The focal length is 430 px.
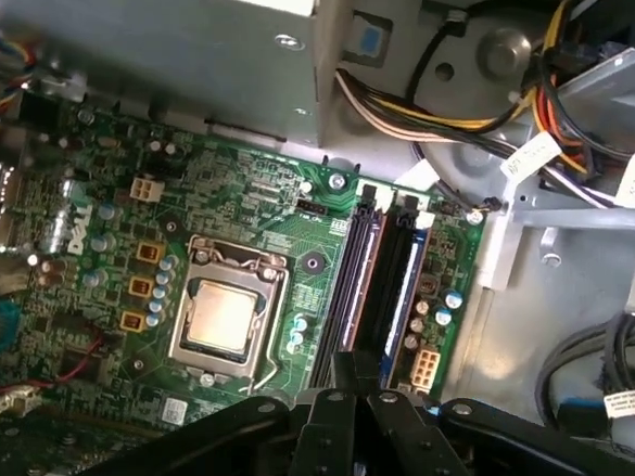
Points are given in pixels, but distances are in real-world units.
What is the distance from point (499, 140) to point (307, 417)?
0.17 metres

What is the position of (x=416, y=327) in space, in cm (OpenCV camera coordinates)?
(4.8, 4.4, 21.0)

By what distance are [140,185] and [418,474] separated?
18.2 cm

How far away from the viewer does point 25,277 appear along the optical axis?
0.724 feet

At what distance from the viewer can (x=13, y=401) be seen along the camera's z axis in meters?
0.23

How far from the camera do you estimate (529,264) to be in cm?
23.7

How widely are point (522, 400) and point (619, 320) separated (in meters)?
0.07

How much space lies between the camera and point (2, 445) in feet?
0.62

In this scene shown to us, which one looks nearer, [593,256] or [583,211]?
[583,211]

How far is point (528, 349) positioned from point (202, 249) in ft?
0.61

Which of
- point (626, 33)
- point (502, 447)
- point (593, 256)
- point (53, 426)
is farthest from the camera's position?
point (593, 256)

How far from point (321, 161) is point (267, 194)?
0.03m

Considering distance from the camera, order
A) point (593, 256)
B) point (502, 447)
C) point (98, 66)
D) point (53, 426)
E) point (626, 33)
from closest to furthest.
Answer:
point (502, 447), point (626, 33), point (98, 66), point (53, 426), point (593, 256)

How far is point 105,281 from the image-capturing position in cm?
22.3

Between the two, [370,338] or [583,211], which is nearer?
[583,211]

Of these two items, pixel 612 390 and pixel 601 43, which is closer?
pixel 601 43

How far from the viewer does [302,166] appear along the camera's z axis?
0.717ft

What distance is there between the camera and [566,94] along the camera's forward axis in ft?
0.56

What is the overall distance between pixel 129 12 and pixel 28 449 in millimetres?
193

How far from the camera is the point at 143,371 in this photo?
0.23m

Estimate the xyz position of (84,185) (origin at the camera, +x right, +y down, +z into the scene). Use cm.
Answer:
(-12.1, -2.7, 22.0)

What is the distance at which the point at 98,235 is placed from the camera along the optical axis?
0.711ft

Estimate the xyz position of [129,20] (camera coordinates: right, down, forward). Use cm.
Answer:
(-4.4, -5.2, 10.0)
